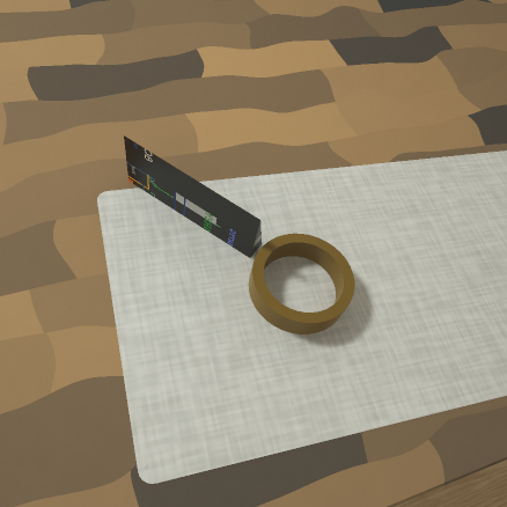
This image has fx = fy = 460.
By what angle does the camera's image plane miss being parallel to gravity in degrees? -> 54 deg.
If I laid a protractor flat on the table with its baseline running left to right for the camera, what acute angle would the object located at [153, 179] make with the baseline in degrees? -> 33 deg.
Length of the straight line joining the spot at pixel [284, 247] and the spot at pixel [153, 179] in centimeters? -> 14.5 cm.
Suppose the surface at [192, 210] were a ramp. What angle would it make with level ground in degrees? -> 90 deg.
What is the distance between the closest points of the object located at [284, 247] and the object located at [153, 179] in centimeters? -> 0.8 cm.
